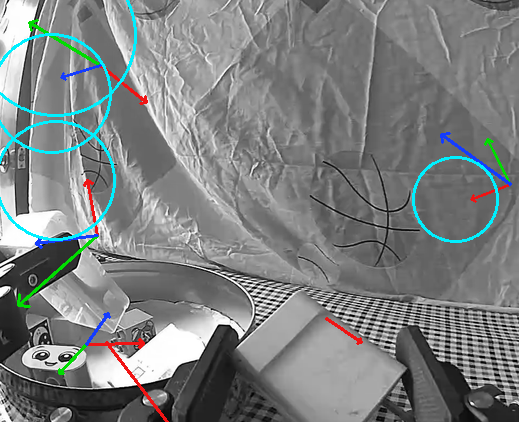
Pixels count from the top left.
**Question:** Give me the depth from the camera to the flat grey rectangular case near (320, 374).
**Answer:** approx. 9.4 cm

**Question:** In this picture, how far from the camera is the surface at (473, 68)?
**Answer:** approx. 35.6 cm

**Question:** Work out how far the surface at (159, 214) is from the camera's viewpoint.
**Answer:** approx. 58.8 cm

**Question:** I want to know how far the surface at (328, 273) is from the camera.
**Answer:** approx. 49.6 cm

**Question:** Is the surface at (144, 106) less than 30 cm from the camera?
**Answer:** no

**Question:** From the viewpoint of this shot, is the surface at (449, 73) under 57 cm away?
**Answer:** yes

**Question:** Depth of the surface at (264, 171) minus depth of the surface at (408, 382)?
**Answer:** approx. 40.0 cm

